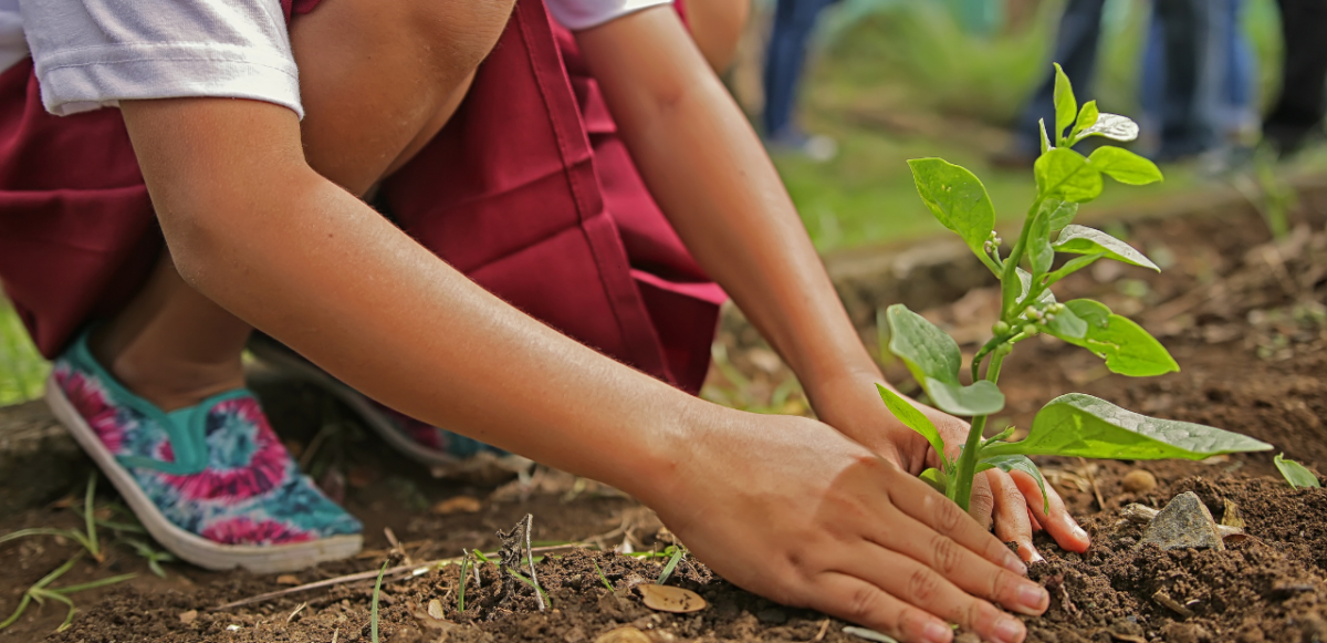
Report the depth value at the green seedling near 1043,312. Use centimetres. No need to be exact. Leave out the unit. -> 45
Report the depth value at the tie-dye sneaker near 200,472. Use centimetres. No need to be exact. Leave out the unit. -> 62
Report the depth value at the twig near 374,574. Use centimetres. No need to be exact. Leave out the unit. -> 57
